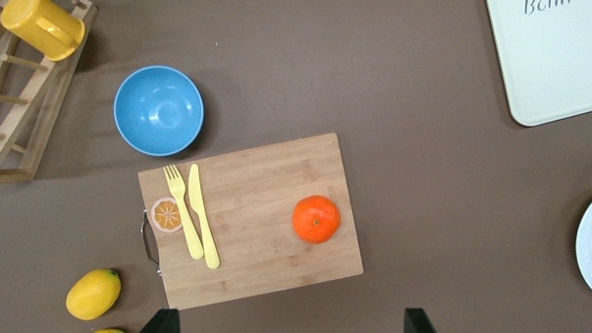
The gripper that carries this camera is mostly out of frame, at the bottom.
| gap fingertips the orange at pixel (x=315, y=215) | 0.400 meters. |
